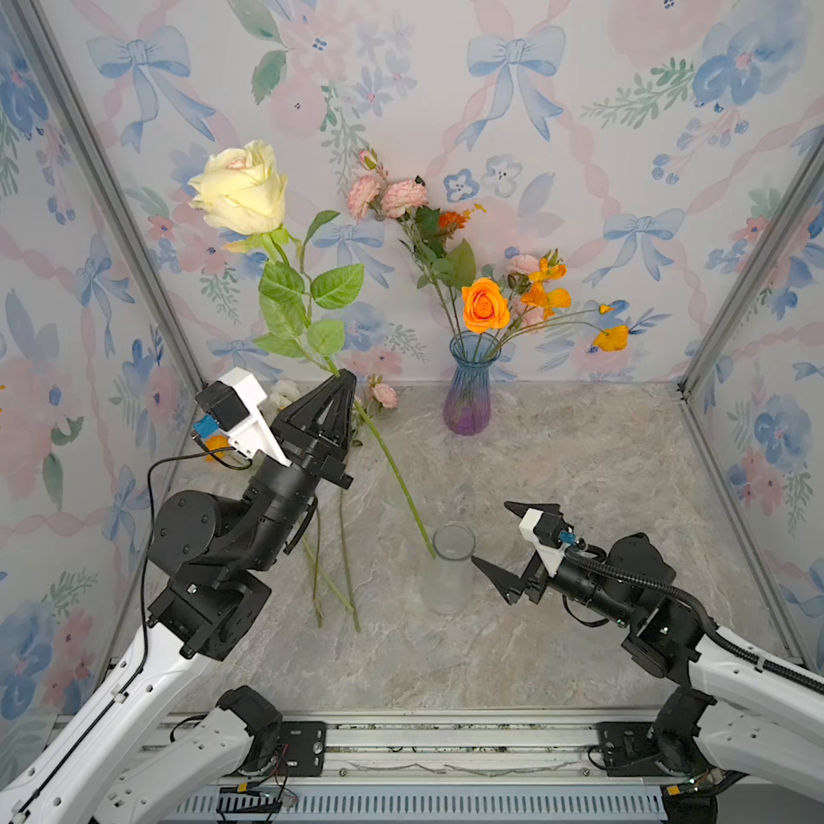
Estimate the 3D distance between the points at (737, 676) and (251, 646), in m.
0.69
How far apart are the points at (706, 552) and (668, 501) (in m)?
0.12
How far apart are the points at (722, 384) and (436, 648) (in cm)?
86.5
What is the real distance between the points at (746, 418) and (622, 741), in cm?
69.7
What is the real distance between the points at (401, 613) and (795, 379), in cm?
82.7
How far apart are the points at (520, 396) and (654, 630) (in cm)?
70.1
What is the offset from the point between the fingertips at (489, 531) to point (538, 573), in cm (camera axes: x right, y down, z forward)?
4.9, 4.0, -7.7
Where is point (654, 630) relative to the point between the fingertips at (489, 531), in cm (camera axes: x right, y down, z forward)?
17.3, 9.3, -12.4
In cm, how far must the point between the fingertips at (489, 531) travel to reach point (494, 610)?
24.6
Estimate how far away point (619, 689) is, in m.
0.82
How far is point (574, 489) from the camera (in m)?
1.05
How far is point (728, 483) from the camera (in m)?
1.12
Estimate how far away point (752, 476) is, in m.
1.05
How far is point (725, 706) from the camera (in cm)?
64.3
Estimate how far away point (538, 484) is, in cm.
106.5
